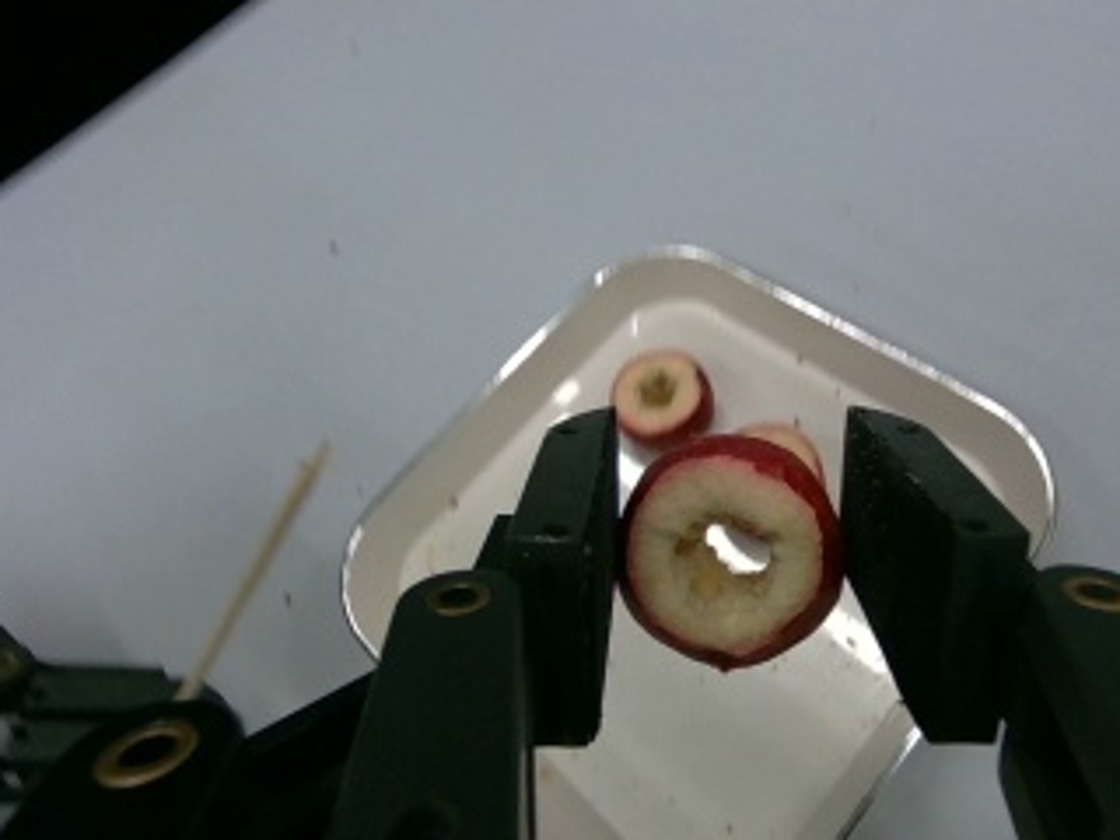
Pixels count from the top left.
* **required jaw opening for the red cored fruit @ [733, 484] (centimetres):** 2.3
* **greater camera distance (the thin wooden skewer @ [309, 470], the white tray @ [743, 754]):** thin wooden skewer
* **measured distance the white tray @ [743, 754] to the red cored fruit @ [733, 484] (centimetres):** 12.2
